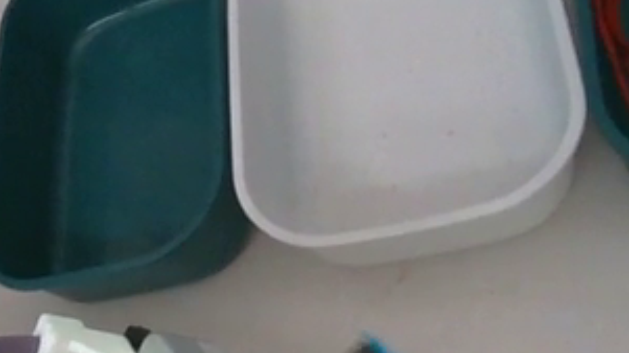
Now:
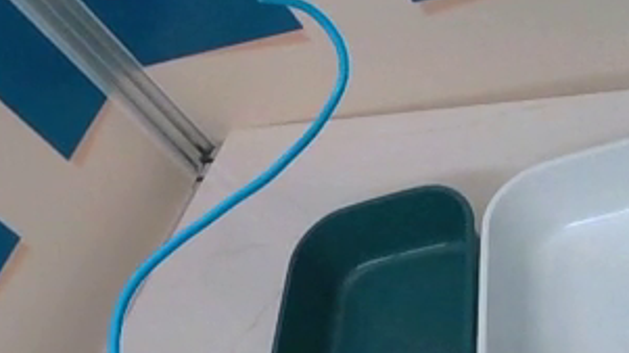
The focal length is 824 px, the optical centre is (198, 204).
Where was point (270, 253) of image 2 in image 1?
out of view
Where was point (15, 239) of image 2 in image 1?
out of view
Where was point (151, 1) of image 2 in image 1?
out of view
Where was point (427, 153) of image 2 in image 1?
out of view
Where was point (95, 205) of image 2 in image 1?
out of view
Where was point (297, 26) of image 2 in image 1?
out of view
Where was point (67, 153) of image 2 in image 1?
out of view
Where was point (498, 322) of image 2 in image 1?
[254, 64]
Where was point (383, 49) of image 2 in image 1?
out of view
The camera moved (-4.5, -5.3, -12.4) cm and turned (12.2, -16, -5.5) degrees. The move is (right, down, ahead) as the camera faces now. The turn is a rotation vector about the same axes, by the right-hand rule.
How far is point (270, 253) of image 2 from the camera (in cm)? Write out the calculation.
Same point in image 1: out of view, so can't triangulate
Estimated depth ≈ 83.1 cm
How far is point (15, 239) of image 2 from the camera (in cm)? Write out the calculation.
Same point in image 1: out of view, so can't triangulate
Estimated depth ≈ 90.5 cm
